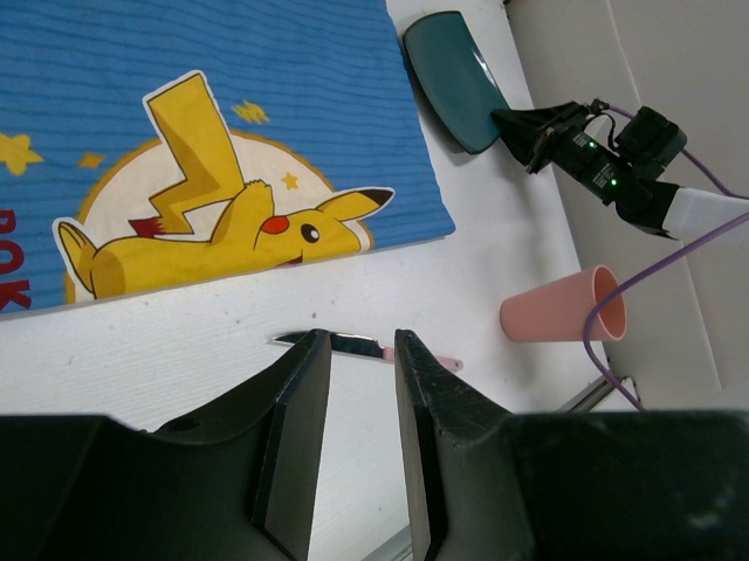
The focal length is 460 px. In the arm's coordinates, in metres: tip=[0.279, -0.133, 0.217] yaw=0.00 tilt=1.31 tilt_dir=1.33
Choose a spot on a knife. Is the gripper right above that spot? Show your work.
Knife: pixel (346, 344)
Where the gripper would land: (161, 391)
Offset right in the image ≈ 0.152 m
Offset up in the image ≈ 0.052 m
Image right, in the arm's axes = (cos(yaw), sin(yaw)) = (cos(0.00), sin(0.00)) = (1.000, 0.000)
Image up, in the arm's axes = (-sin(yaw), cos(yaw)) = (0.000, 1.000)
Move = offset right × image right + offset up × image up = 0.152 × (1.000, 0.000) + 0.052 × (0.000, 1.000) = (0.152, 0.052) m
Goal = tip + move = (0.279, -0.133) + (0.152, 0.052) = (0.431, -0.081) m
Length of the move = √(0.152² + 0.052²) = 0.161 m
Lined up (within 0.02 m)? 0.161 ≥ 0.02, so no
